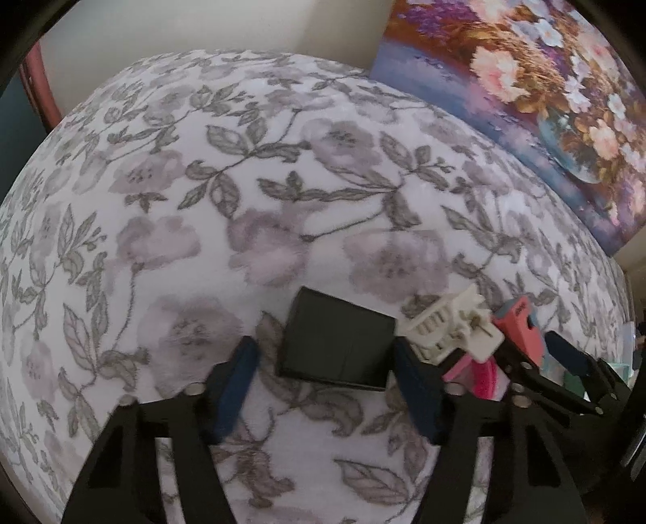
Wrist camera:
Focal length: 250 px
### Find the distance between pixel x=131, y=385 and the camera.
103 millimetres

### How far is pixel x=392, y=312 from pixel x=131, y=385?
164 millimetres

### How far is pixel x=217, y=383 located from pixel x=226, y=116?
223 millimetres

### What's the z-distance of pixel x=325, y=194 from the camera?
164 millimetres

### Figure out whether pixel x=217, y=383 or pixel x=263, y=234 is nearer the camera.
pixel x=217, y=383

### In this picture, how far from the camera is pixel x=280, y=209?
155 millimetres

### In this picture, how far from the camera is pixel x=226, y=116?
184 millimetres

### What's the distance from my viewpoint to pixel x=392, y=312?
142 millimetres

